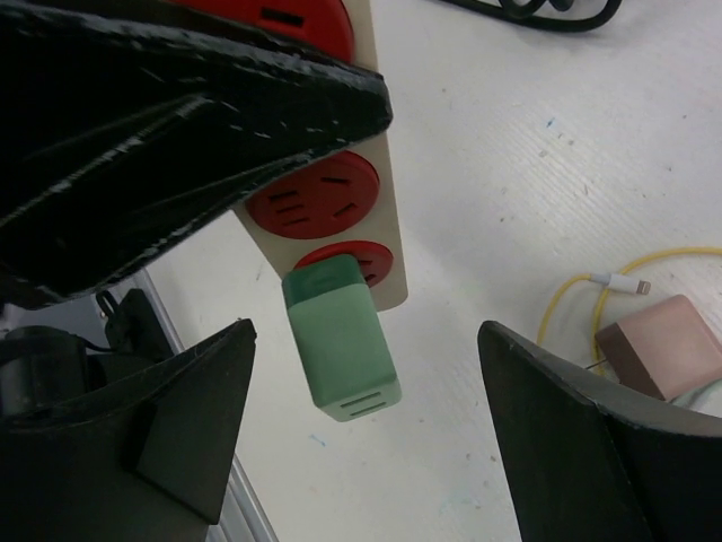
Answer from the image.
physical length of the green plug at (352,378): 4.9 centimeters
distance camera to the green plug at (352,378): 12.6 centimeters
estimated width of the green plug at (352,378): 2.5 centimeters
